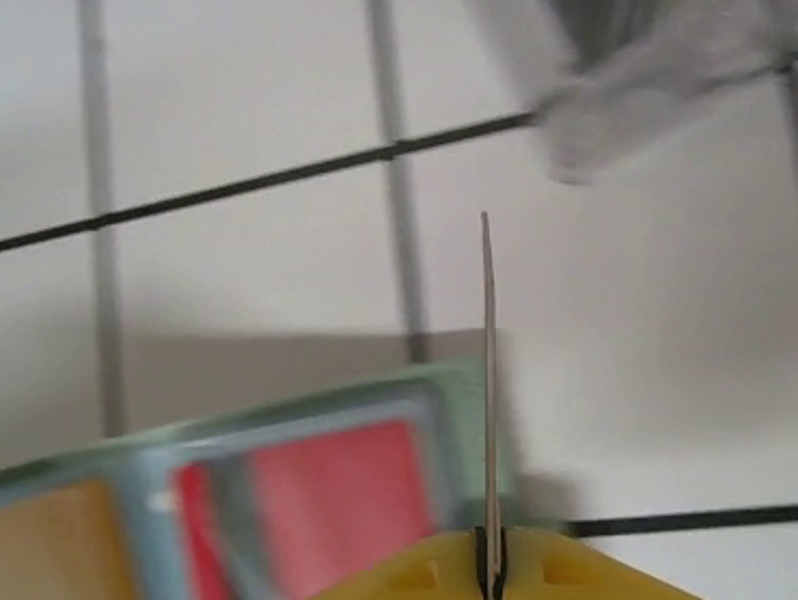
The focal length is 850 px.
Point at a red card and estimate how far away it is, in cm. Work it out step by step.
Location: (339, 497)
Endpoints: (264, 528), (425, 488)
Size in pixels = √((425 - 264)² + (528 - 488)²) = 166 px
True size ≈ 3.6 cm
Depth = focal length × true size / size in pixels = 850 × 3.6 / 166 = 18.4 cm
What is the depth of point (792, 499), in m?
0.183
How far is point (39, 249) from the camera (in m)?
0.265
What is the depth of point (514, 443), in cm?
20.5
